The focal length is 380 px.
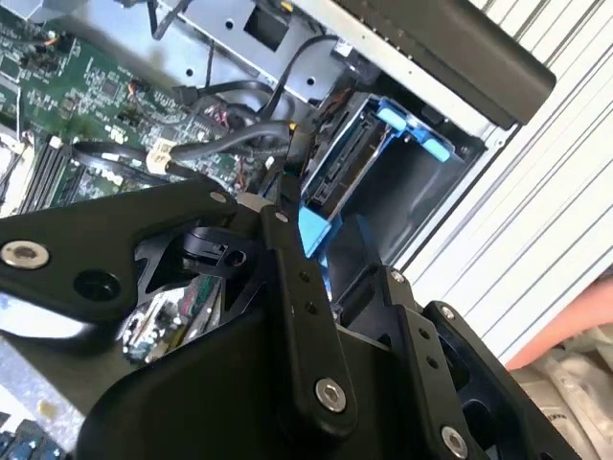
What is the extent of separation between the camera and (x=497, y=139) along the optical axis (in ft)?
0.646

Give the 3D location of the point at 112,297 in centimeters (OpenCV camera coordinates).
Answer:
(-3.3, 1.2, 6.5)

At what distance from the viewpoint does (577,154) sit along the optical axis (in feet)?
1.218

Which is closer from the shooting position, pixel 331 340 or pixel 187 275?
pixel 331 340

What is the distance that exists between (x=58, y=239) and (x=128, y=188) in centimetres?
31.0

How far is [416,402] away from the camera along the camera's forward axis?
7.3 centimetres

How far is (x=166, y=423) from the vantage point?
5.5 cm

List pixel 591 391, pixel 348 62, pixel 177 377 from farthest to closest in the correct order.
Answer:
pixel 591 391 → pixel 348 62 → pixel 177 377

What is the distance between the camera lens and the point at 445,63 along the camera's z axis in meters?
0.180

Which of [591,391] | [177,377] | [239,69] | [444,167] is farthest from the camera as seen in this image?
[591,391]

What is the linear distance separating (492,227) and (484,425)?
348 millimetres

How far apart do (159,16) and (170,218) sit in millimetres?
293

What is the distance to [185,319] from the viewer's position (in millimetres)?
323

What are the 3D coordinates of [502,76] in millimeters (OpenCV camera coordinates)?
(97, -75, 184)

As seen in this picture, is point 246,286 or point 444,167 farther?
point 444,167

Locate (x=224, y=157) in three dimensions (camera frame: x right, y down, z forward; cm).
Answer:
(-7.3, -6.5, 34.3)

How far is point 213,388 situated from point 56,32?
13.76 inches

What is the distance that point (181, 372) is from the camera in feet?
0.206

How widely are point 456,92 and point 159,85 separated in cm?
25.4

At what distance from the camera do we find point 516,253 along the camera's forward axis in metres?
0.413

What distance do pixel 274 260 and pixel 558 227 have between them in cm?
41.7

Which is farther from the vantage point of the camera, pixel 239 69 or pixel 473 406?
pixel 239 69

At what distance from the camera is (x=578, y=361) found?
668mm
